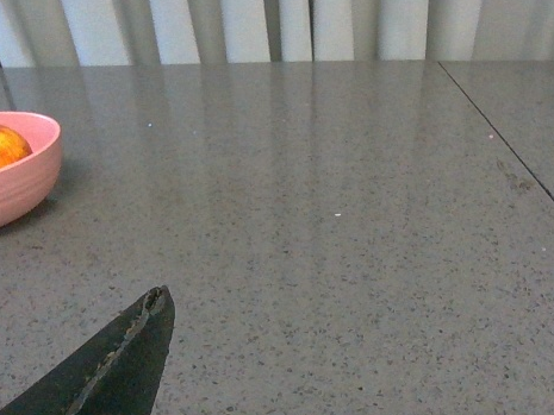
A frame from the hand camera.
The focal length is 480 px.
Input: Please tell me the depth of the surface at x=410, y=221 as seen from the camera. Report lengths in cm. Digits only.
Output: 33.2
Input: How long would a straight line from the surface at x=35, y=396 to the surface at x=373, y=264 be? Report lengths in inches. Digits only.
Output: 9.5
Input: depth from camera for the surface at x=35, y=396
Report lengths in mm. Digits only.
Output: 71
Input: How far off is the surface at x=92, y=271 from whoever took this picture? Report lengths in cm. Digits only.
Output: 30.4
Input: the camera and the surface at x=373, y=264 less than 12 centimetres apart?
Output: Nope.
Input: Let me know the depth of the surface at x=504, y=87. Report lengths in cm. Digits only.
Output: 57.8
